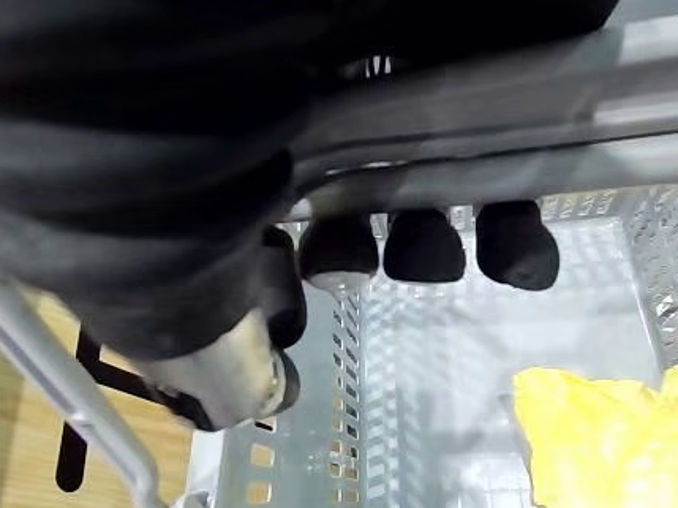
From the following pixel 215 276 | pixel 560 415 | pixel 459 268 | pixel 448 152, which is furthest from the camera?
pixel 560 415

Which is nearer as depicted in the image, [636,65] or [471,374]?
[636,65]

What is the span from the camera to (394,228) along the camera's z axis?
118mm

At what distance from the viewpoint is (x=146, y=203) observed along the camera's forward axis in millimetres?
52

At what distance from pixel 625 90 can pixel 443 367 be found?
27.5 cm

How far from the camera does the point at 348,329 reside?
0.33 meters

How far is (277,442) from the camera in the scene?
213mm

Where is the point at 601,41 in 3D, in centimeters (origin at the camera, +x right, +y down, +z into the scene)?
(3.8, -3.0, 7.1)

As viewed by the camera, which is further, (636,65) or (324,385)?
(324,385)

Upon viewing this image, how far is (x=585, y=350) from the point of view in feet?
1.01

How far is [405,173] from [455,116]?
1.6 cm

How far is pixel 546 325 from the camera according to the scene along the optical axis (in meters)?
0.32

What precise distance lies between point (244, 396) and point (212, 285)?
34mm

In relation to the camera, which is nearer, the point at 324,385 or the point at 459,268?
the point at 459,268

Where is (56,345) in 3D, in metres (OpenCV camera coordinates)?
(-0.063, 0.020, 0.104)

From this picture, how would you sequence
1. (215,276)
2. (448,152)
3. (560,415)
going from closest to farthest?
1. (215,276)
2. (448,152)
3. (560,415)

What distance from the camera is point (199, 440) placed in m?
0.19

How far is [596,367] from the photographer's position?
0.30 meters

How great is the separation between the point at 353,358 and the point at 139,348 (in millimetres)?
266

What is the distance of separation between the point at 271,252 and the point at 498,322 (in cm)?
26.5

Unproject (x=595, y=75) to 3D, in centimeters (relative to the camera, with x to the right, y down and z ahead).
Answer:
(3.7, -2.6, 7.1)

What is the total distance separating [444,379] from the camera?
0.32m

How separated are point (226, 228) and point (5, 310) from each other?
6.3 cm
